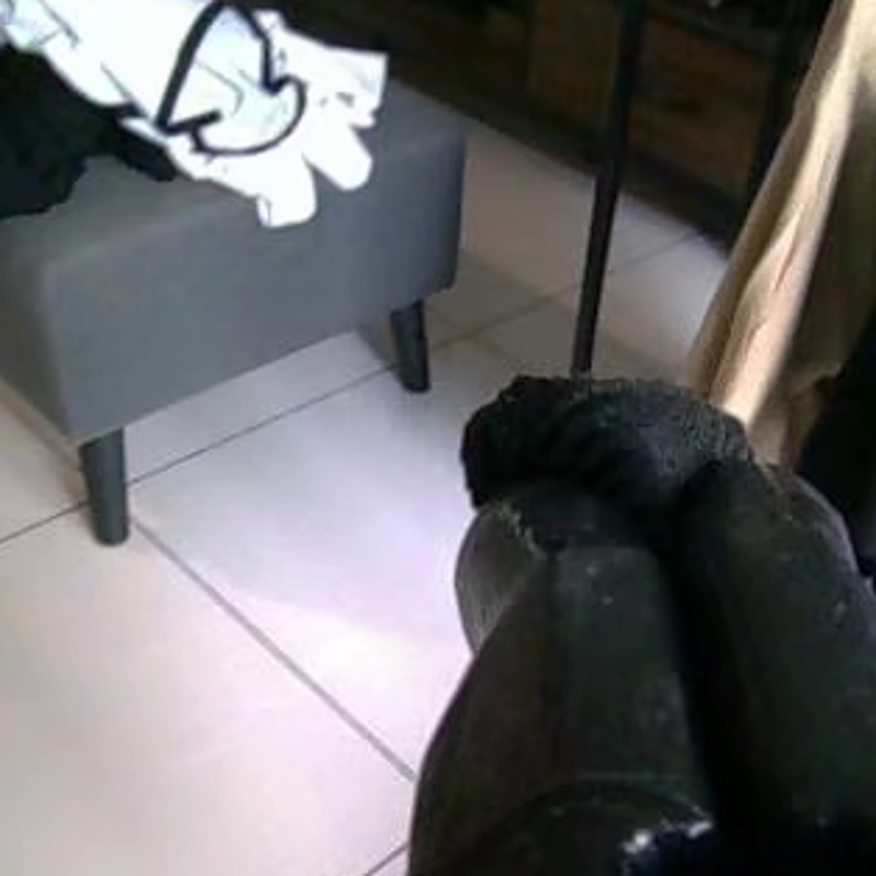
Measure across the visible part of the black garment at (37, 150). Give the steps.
Actual size ≈ 12.5 cm
Edge pixels: (0, 219), (71, 90)
Size in pixels = √((71 - 0)² + (219 - 90)²) = 147 px
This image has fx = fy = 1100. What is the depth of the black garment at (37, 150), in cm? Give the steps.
Depth = focal length × actual size / size in pixels = 1100 × 12.5 / 147 = 93.5 cm
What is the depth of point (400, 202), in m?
1.115
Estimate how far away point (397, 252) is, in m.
1.152
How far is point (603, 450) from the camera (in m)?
0.081
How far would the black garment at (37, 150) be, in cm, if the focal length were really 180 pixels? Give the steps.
Depth = focal length × actual size / size in pixels = 180 × 12.5 / 147 = 15.3 cm
